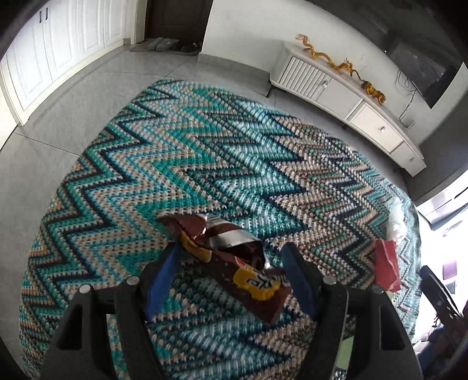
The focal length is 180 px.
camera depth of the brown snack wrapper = 10.5cm
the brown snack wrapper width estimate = 3.6cm
